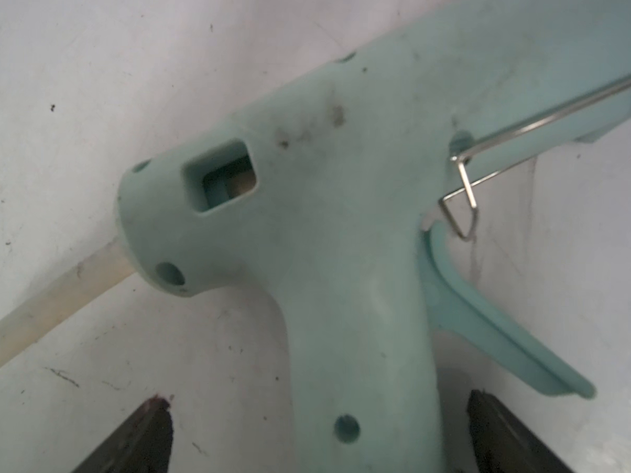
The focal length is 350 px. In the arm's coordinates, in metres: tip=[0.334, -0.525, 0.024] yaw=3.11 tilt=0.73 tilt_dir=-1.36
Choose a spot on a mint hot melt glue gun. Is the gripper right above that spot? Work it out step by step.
Mint hot melt glue gun: at (361, 179)
Spot straight below the gripper: (309, 405)
Gap right in the image ≈ 0.019 m
Gap up in the image ≈ 0.052 m
Image right, in the arm's axes = (cos(yaw), sin(yaw)) = (cos(3.11), sin(3.11)) = (-1.000, 0.032)
Image up, in the arm's axes = (-sin(yaw), cos(yaw)) = (-0.032, -1.000)
Move = gap right × image right + gap up × image up = 0.019 × (-1.000, 0.032) + 0.052 × (-0.032, -1.000) = (-0.021, -0.051) m
New position = tip + move = (0.334, -0.525) + (-0.021, -0.051) = (0.313, -0.576) m
Distance to move = √((-0.021)² + (-0.051)²) = 0.055 m
Lined up (within 0.02 m)? 0.055 ≥ 0.02, so no
